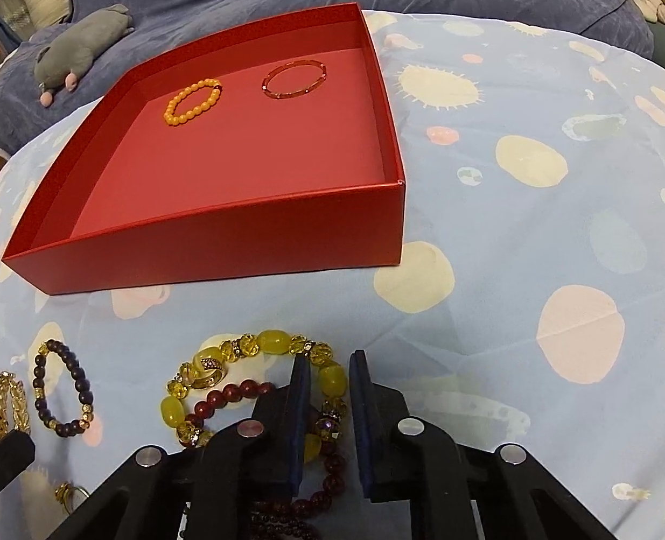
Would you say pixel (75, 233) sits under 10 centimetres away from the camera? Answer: no
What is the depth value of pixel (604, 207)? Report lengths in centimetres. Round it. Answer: Looks like 14 centimetres.
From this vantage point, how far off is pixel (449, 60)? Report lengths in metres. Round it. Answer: 0.23 metres from the camera.
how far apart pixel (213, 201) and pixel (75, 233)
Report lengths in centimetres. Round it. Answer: It's about 13 centimetres.
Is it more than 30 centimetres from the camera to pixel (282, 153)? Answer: no
